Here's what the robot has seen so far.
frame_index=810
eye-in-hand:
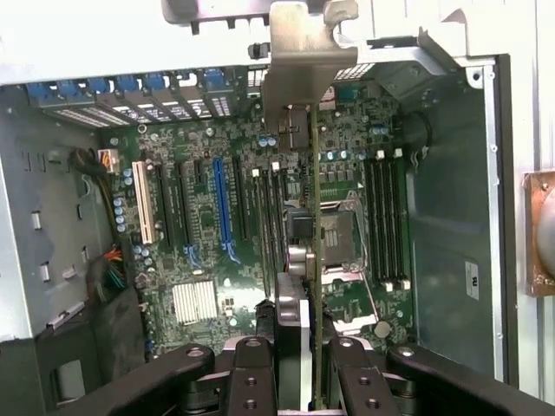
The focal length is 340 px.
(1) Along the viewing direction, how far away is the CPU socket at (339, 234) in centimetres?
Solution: 38.4 cm
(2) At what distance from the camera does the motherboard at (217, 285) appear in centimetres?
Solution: 37.8 cm
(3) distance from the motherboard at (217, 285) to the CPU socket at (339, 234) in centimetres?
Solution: 14.7 cm
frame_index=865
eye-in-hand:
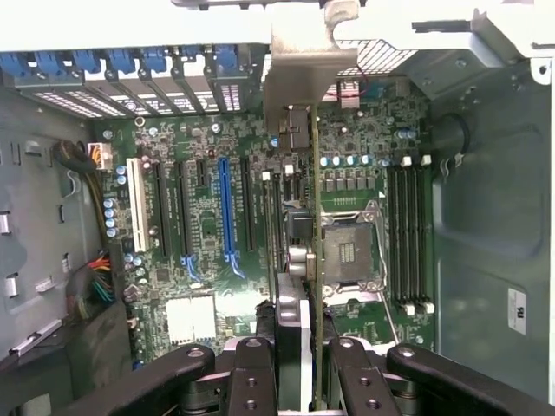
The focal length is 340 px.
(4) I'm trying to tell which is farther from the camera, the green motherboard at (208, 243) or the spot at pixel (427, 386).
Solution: the green motherboard at (208, 243)
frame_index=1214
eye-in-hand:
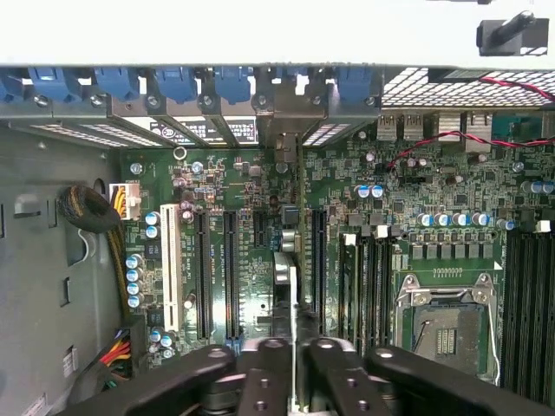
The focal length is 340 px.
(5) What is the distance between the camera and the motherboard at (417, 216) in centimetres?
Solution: 24.4 cm
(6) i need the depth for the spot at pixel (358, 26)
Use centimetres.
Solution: 8.7 cm
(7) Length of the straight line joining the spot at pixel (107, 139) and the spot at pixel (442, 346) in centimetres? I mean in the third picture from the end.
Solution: 40.4 cm
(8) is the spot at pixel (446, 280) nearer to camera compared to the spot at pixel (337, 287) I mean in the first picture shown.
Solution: yes
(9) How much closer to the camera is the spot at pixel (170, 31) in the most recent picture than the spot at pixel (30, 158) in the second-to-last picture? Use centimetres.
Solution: 14.5 cm
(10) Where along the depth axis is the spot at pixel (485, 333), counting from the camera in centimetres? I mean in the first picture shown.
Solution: 26.1 cm
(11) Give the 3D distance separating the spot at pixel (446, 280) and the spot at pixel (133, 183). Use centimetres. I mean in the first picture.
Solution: 32.9 cm
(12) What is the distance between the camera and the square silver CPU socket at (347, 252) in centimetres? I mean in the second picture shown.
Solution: 34.1 cm
